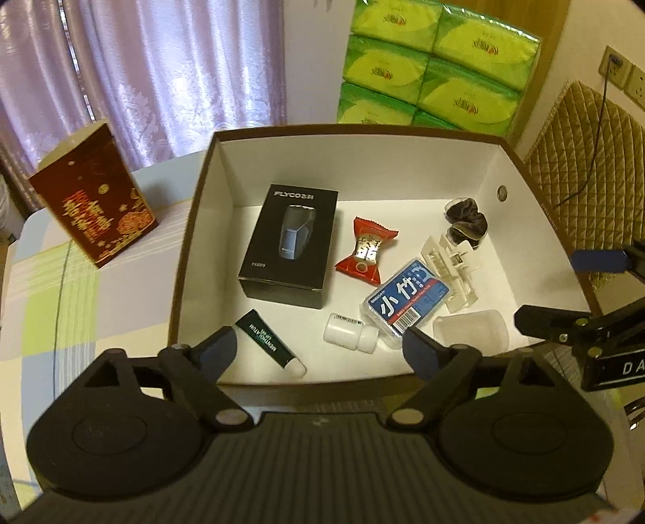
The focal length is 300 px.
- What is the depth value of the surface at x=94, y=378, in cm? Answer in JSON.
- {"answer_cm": 6.7}
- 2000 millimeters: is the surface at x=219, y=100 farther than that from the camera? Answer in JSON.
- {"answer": false}
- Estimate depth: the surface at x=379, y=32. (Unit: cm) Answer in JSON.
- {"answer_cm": 31.7}
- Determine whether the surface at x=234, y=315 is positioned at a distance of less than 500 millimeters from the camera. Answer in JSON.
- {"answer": true}
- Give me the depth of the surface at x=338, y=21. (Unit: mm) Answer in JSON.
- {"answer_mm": 565}
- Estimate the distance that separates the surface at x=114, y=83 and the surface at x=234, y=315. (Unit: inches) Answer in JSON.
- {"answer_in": 42.5}
